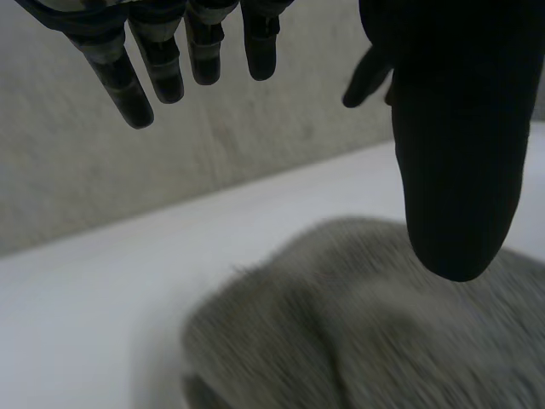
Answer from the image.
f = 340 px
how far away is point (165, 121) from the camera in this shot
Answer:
60.2 cm
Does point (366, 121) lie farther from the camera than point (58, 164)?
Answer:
Yes
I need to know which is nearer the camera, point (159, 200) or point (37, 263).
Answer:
Point (37, 263)
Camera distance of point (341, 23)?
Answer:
68.8 cm
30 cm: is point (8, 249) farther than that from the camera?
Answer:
Yes
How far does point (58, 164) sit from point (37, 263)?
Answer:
16.6 cm
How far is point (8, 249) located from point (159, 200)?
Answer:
25.3 cm
